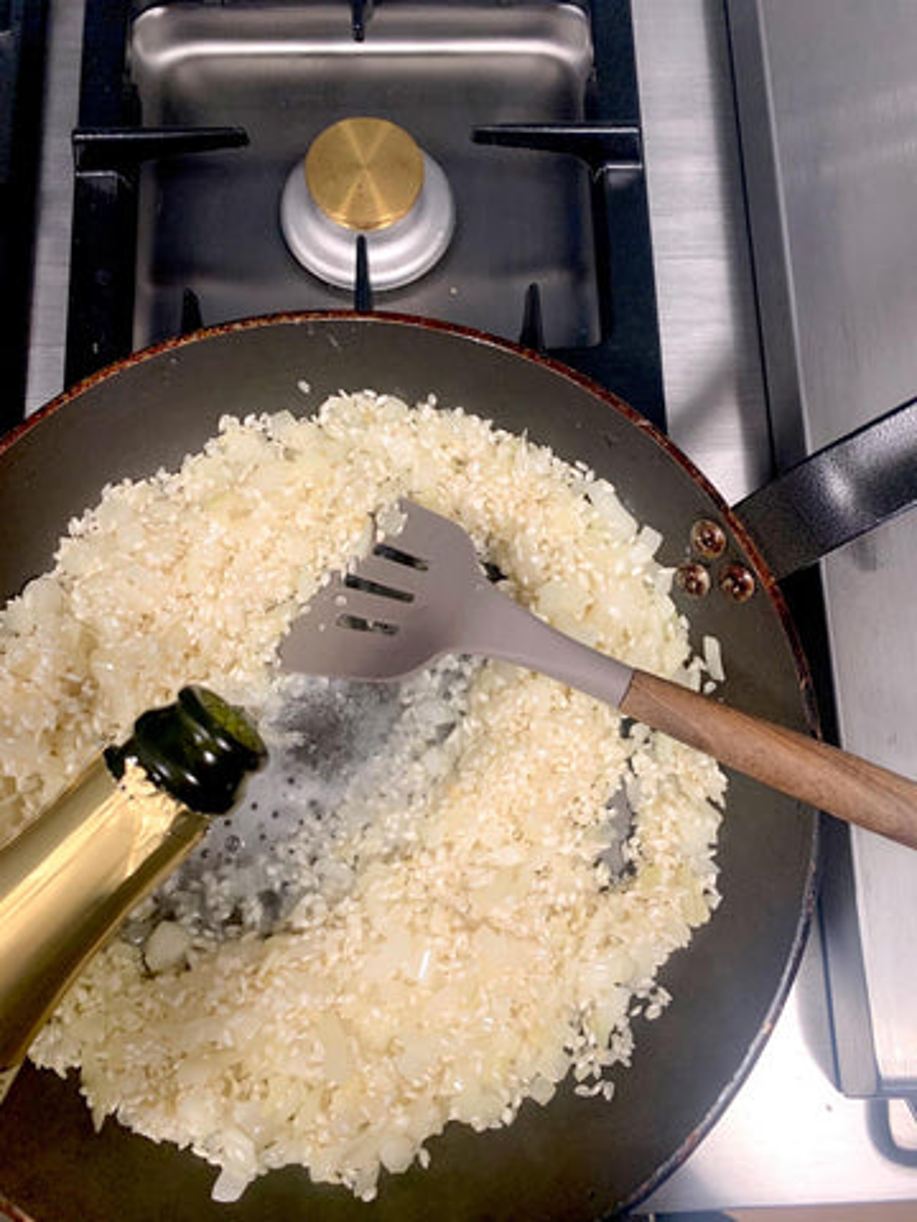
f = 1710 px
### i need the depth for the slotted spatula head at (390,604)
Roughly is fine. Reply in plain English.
Along the camera's viewing axis, the slotted spatula head at (390,604) is 59 cm out.

